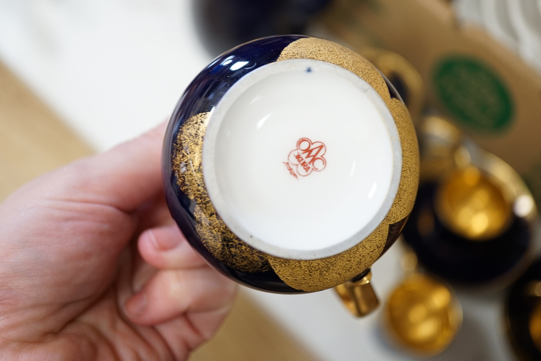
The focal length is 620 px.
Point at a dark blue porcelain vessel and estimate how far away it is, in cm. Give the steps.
Location: (197, 202)
Opposite edges: (199, 74), (346, 280)
Span in the image = √((346 - 199)² + (280 - 74)²) = 253 px
True span ≈ 7.7 cm
Depth = focal length × true span / span in the image = 620 × 7.7 / 253 = 18.9 cm
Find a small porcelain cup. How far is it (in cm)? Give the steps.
Location: (290, 165)
Opposite edges: (241, 46), (340, 282)
Span in the image = √((340 - 241)² + (282 - 46)²) = 256 px
True span ≈ 7.8 cm
Depth = focal length × true span / span in the image = 620 × 7.8 / 256 = 18.9 cm
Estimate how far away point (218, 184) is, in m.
0.183
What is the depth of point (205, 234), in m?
0.186
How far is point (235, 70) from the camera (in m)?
0.188
